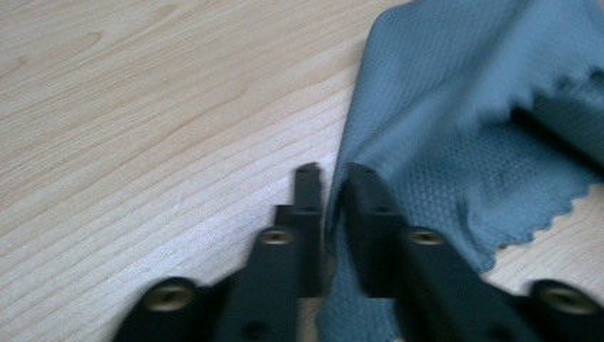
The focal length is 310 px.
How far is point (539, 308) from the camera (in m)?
0.05
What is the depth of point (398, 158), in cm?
12.7
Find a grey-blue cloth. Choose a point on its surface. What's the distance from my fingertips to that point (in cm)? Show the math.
Where the fingertips would meet: pixel (330, 188), depth: about 11.2 cm
Grey-blue cloth: pixel (469, 60), depth: about 15.0 cm
Forward = object depth - fingertip depth = 15.0 - 11.2 = 3.8 cm
Right of the fingertips: about 7.2 cm
Down from the fingertips: about -6.1 cm
Straight-line distance = sqrt(forward^2 + right^2 + down^2) = sqrt(3.8^2 + 7.2^2 + (-6.1)^2) = 10.2 cm
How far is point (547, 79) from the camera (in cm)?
12.0
